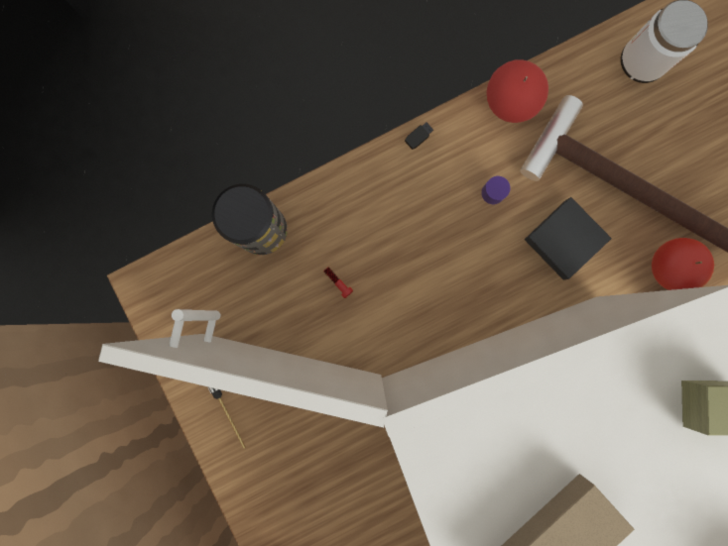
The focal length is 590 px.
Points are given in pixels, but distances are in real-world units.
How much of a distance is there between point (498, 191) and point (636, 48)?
0.238 m

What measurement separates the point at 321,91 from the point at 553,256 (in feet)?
3.766

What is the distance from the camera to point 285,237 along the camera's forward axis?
29.37 inches

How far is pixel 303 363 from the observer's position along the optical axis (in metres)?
0.664

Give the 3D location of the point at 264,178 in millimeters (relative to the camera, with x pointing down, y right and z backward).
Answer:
(-268, -284, -1680)

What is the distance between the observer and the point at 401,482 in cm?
73.2

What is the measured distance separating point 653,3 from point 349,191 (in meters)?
0.466

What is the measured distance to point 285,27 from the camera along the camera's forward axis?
5.619 feet

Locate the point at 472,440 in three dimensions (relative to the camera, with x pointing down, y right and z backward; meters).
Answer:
(0.130, 0.084, -0.456)

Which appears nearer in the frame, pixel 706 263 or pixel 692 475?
pixel 692 475

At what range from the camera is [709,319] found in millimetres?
461

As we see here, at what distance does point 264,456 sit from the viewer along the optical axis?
2.414 feet

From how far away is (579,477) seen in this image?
17.62 inches

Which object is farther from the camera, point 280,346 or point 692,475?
point 280,346

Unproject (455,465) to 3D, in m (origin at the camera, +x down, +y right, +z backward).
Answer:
(0.149, 0.071, -0.455)

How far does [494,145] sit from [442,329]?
0.246 metres

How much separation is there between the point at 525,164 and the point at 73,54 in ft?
4.957

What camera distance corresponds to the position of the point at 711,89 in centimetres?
76.4

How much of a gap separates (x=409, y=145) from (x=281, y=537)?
0.519 m

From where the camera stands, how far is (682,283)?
2.280ft
